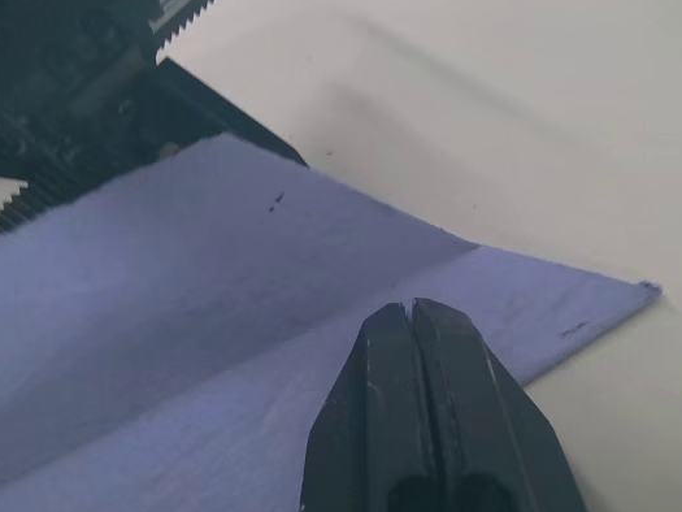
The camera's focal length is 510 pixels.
**Measure how far the spot seen at (213, 293) and point (583, 255) are from each other. Measure in cm. A rough figure will do.**
8

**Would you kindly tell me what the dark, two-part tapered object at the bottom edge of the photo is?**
It appears to be the closed gripper of the robot or hand-held device.

**Tell me how far into the scene point (55, 70) sits, measured from the camera. Measure in cm. A rough figure will do.**
10

**Measured from the camera, is point (416, 426) farther than the spot seen at (213, 293)?**
Nope.

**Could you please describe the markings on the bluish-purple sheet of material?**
A few small dark marks

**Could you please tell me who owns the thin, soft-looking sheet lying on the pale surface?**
Can't tell from the photo

**Depth reading at point (498, 333)? Measure in cm. A rough figure will do.**
9

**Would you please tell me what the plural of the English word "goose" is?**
The plural of "goose" is "geese".

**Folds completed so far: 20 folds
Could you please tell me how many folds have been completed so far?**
So far, 20 folds have been completed.

